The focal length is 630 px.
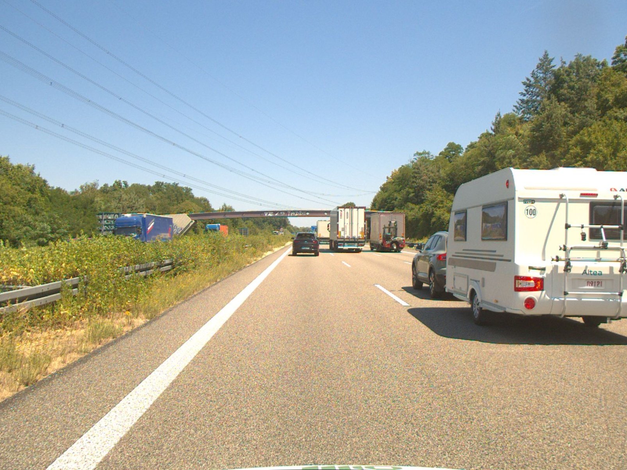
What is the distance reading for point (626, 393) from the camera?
623 cm

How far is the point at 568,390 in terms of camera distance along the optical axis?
6.33m

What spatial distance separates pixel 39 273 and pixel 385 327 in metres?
5.74

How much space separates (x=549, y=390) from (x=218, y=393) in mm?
3290

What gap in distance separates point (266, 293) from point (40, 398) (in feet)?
35.5

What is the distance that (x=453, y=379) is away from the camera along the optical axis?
22.4 feet

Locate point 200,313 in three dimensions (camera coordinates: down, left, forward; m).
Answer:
(1.46, 2.21, 12.38)

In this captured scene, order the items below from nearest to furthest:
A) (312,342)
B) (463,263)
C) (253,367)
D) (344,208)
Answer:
(253,367) < (312,342) < (463,263) < (344,208)

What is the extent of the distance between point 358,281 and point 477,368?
44.9 ft

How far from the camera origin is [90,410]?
553cm

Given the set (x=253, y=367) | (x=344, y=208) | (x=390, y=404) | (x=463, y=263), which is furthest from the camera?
(x=344, y=208)

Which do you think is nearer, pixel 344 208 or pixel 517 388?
pixel 517 388

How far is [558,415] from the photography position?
5.52 m

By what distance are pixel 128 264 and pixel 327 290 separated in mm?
5622

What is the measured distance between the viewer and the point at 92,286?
11243mm

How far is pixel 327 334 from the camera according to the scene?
32.5 ft

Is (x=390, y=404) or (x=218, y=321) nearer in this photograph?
(x=390, y=404)

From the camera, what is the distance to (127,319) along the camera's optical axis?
1128 cm

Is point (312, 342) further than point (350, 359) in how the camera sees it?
Yes

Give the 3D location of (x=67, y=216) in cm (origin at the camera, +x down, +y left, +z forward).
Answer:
(-201, 2813, 7264)

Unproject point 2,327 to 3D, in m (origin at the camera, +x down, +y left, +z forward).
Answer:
(1.10, 3.87, 7.92)

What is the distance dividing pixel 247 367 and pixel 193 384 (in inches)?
35.9

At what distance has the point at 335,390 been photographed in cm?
626
